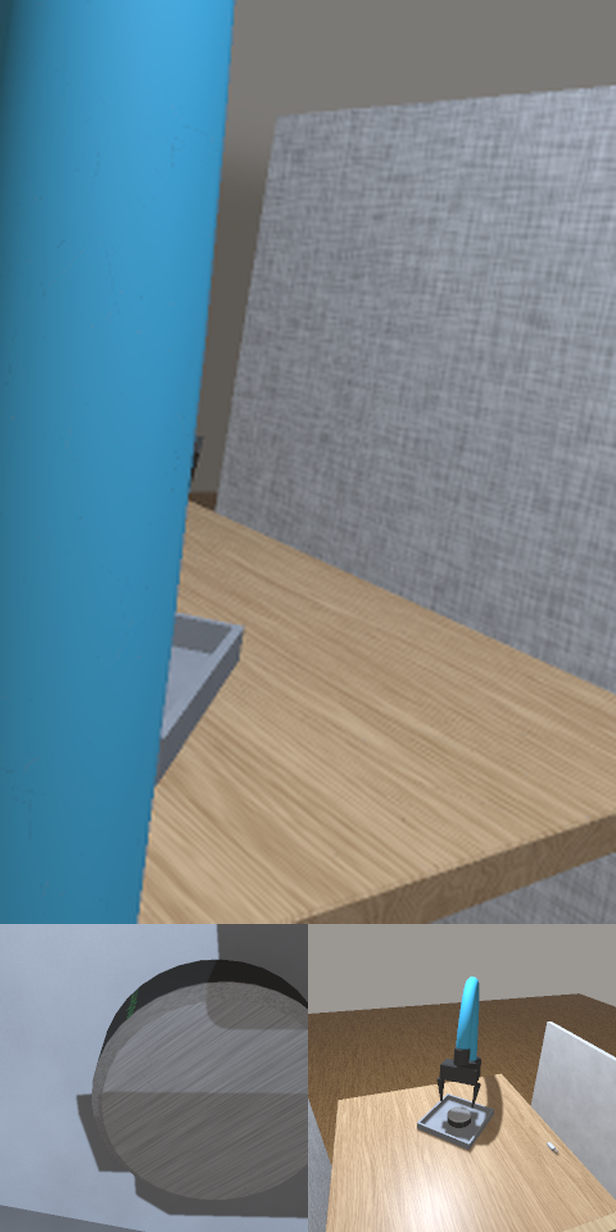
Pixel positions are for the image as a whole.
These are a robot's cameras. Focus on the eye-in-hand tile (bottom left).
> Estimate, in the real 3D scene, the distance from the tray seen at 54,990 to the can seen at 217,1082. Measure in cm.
7.1 cm
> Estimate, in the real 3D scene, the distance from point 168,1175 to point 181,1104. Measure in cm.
3.0 cm
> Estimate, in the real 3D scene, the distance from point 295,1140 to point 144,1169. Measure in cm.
5.3 cm
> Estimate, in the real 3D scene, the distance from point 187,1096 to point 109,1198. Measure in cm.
9.1 cm
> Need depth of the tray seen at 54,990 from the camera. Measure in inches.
6.8 in
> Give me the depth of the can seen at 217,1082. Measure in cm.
15.0 cm
